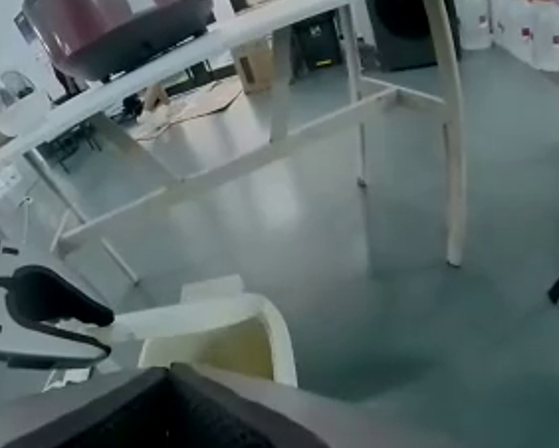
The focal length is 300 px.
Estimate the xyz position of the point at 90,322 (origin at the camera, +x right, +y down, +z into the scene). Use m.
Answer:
(-0.160, 0.090, 0.220)

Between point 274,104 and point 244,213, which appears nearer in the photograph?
point 274,104

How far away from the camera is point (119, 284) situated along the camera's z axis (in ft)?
3.738

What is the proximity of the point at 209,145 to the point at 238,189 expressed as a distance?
72.7 cm

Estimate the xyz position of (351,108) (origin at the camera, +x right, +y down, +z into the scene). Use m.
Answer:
(0.194, -0.289, 0.767)

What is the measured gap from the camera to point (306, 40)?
242.4 centimetres

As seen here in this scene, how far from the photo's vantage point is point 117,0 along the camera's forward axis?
0.336m

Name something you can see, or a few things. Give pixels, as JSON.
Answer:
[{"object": "bin", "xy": [224, 337]}]

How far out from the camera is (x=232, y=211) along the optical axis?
135.3cm

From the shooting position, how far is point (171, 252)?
4.008ft

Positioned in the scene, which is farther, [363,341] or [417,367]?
[363,341]

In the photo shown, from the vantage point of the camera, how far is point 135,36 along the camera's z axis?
386 mm

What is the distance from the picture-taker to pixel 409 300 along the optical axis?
32.75 inches

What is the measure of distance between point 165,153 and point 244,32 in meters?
2.032

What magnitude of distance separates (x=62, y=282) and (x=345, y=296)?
2.628ft

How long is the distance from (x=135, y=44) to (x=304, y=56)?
2.476 metres

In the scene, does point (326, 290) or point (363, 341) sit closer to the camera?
point (363, 341)

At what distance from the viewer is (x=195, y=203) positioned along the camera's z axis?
4.870ft
